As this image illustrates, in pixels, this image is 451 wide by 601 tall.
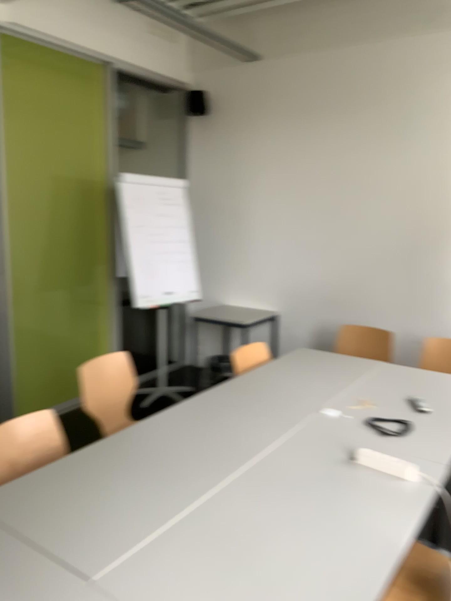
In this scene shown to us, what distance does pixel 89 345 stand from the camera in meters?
4.36

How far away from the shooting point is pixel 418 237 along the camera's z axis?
4.10m

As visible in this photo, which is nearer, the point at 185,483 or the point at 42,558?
the point at 42,558

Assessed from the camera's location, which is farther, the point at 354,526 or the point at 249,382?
the point at 249,382

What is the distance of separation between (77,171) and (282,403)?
2653mm

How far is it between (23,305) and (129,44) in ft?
7.67

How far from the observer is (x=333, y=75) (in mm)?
4336

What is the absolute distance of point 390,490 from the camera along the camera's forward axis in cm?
169

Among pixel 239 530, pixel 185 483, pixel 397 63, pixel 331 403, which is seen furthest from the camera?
pixel 397 63

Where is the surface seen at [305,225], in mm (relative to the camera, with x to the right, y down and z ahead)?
(743, -631, 4656)

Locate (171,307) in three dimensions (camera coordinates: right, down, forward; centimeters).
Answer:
(-45, 11, 425)

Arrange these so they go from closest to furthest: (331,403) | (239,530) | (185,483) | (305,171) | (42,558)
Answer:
(42,558), (239,530), (185,483), (331,403), (305,171)

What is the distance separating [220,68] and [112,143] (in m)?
1.42

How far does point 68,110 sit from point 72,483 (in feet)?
10.2

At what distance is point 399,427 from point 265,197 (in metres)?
3.07

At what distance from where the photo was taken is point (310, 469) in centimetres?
183

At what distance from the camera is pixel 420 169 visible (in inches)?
158

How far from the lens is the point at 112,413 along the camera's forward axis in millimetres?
2811

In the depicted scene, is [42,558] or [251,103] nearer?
[42,558]

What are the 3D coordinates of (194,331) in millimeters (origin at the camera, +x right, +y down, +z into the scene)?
(-268, 336, 4582)

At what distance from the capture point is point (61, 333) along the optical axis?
4.09m

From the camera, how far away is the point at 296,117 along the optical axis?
4.58 metres

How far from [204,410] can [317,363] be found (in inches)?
42.9
